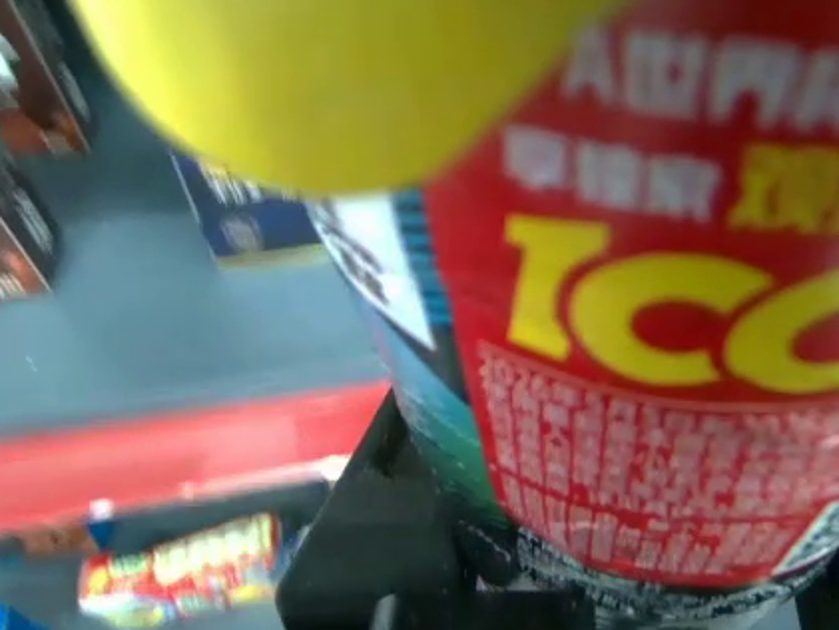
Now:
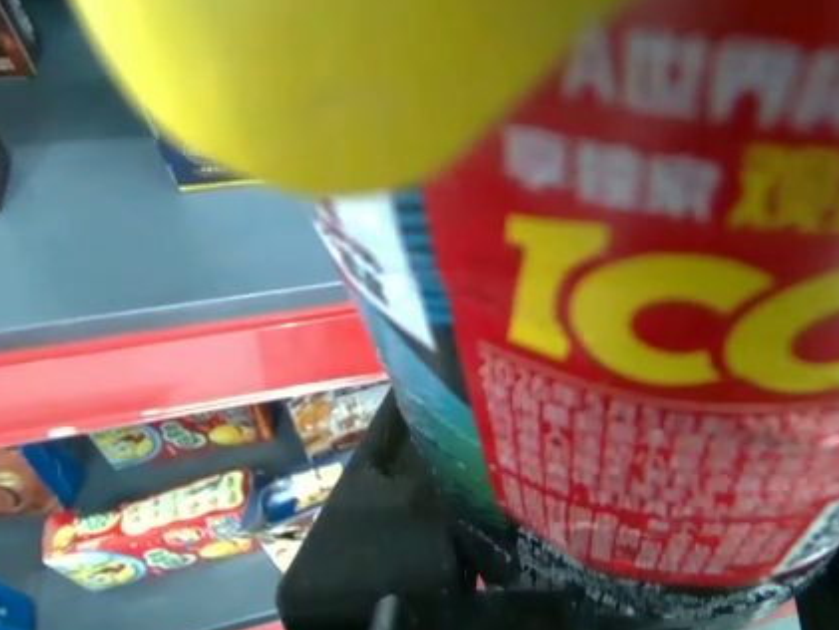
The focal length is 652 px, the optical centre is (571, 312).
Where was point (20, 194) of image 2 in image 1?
[70, 273]
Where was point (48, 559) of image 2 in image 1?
[83, 600]
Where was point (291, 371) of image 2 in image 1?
[323, 450]
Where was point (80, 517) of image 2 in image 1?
[114, 558]
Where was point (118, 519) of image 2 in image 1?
[150, 561]
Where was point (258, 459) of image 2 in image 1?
[287, 502]
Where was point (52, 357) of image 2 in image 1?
[97, 441]
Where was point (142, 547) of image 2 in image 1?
[173, 589]
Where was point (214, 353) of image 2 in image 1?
[249, 435]
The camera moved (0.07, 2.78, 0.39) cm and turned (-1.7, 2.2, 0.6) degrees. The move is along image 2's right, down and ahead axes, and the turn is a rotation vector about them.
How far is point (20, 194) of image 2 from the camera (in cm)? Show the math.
Same point in image 1: (70, 273)
Lens distortion: too large to triangulate
Depth by eye: about 28.8 cm
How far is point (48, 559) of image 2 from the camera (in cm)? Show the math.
Same point in image 1: (83, 600)
Lens distortion: too large to triangulate
Depth by eye: about 47.7 cm
